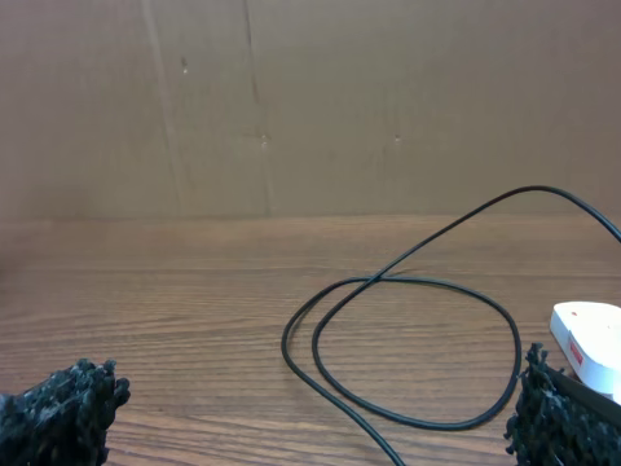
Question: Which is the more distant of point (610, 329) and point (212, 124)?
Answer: Ranking point (610, 329) and point (212, 124) by depth, the farther comes out as point (212, 124).

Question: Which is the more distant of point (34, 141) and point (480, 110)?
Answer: Ranking point (34, 141) and point (480, 110) by depth, the farther comes out as point (34, 141).

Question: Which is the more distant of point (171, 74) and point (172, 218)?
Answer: Ranking point (171, 74) and point (172, 218) by depth, the farther comes out as point (172, 218).

